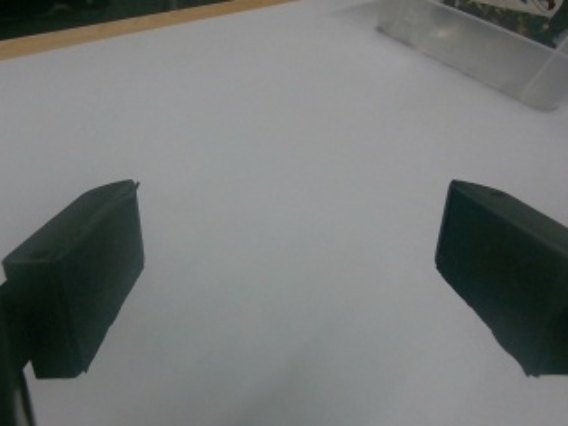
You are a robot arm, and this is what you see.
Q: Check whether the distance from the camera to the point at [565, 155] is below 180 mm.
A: Nope.
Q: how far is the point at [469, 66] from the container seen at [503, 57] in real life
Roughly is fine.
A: 32 mm.
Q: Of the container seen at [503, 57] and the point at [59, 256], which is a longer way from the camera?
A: The container seen at [503, 57].
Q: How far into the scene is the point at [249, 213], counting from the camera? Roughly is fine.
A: 225 mm.
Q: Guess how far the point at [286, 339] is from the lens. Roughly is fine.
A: 175 mm.
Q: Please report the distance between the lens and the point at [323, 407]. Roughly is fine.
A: 158 mm.
